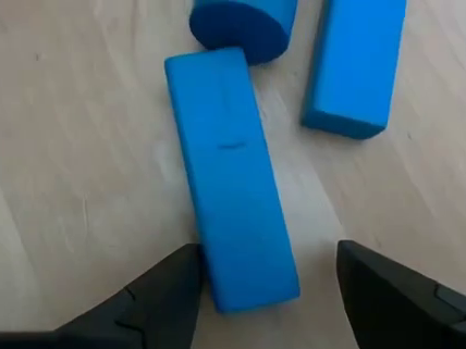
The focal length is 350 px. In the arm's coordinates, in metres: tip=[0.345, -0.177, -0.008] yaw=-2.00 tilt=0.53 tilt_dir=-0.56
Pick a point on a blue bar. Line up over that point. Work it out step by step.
Blue bar: at (231, 173)
Spot straight below the gripper: (268, 256)
Offset right in the image ≈ -0.013 m
Offset up in the image ≈ 0.023 m
Image right, in the arm's axes = (cos(yaw), sin(yaw)) = (cos(-2.00), sin(-2.00)) = (-0.416, -0.909)
Image up, in the arm's axes = (-sin(yaw), cos(yaw)) = (0.909, -0.416)
Move = offset right * image right + offset up * image up = -0.013 * (-0.416, -0.909) + 0.023 * (0.909, -0.416) = (0.026, 0.002) m
New position = tip + move = (0.345, -0.177) + (0.026, 0.002) = (0.371, -0.175) m
Length of the move = sqrt(0.026^2 + 0.002^2) = 0.026 m
Lined up before the move (within 0.02 m)? 0.026 >= 0.02, so no
